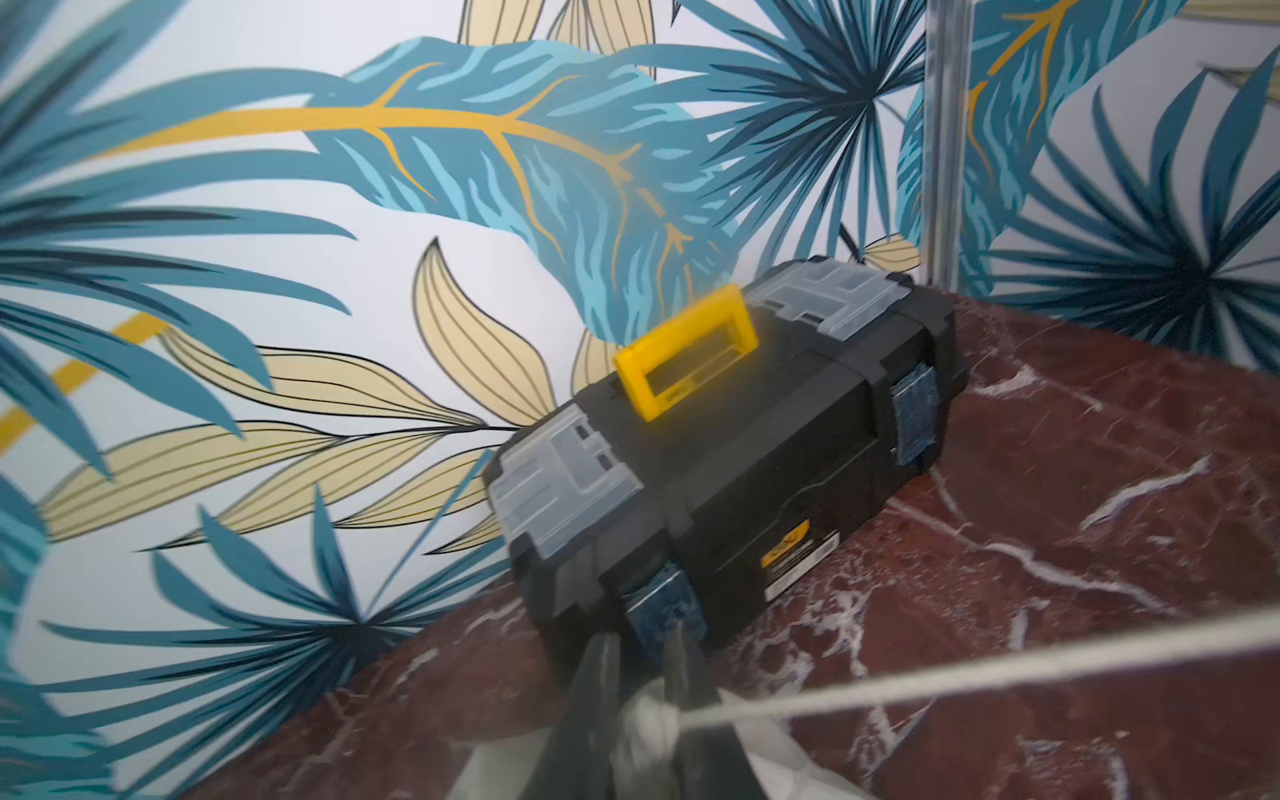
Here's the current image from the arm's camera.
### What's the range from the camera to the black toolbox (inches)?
Looks like 13 inches.

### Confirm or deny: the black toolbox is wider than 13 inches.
No

